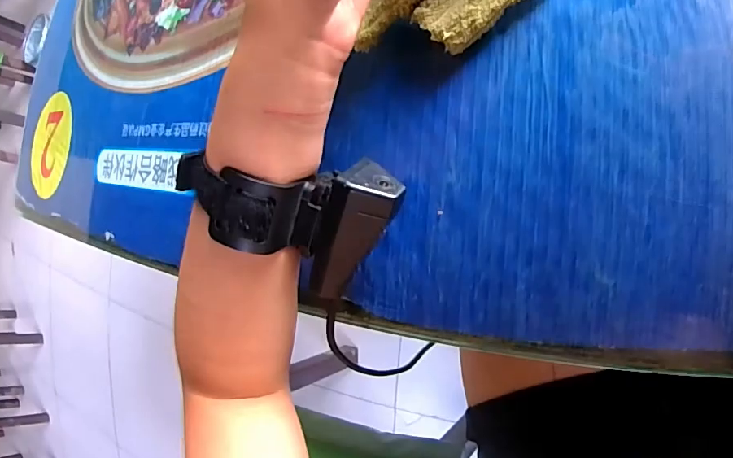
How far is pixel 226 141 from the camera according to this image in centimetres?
21.7

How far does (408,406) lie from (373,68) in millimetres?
986

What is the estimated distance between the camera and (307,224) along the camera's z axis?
248 mm

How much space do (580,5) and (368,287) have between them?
0.652 feet

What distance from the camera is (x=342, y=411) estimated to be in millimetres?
1260

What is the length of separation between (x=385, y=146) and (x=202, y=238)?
114 mm

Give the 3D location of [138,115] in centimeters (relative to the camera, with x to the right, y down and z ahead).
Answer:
(-21.1, -9.4, 41.2)

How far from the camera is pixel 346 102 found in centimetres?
29.3

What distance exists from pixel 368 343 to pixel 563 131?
3.470 ft

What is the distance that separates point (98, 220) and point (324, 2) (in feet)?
1.192

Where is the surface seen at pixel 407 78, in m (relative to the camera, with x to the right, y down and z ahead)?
(0.022, -0.086, 0.279)

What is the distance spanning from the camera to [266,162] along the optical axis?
219mm

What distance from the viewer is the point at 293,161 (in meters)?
0.228

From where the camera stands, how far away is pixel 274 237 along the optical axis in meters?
0.248

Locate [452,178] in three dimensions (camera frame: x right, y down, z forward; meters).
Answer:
(0.046, -0.027, 0.265)

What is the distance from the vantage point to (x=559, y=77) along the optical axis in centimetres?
23.9

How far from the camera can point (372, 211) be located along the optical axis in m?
0.237
